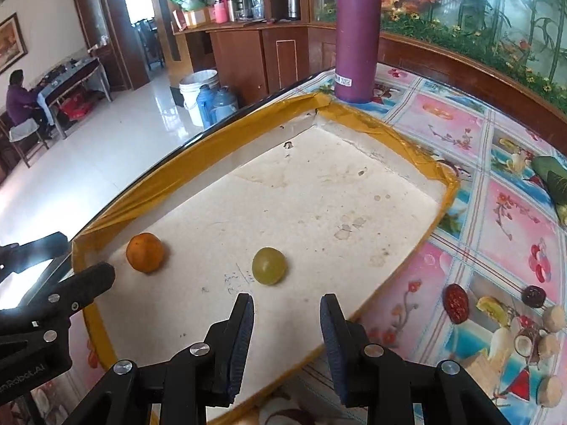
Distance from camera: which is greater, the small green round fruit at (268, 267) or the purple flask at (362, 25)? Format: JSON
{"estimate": "purple flask"}

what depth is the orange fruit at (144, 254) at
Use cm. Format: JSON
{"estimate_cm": 18.0}

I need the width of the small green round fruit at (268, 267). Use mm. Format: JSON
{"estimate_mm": 24}

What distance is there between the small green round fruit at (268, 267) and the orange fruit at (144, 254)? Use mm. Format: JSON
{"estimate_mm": 98}

